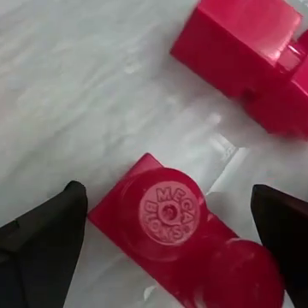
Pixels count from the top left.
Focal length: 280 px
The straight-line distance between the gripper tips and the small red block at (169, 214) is 1.0 inches.
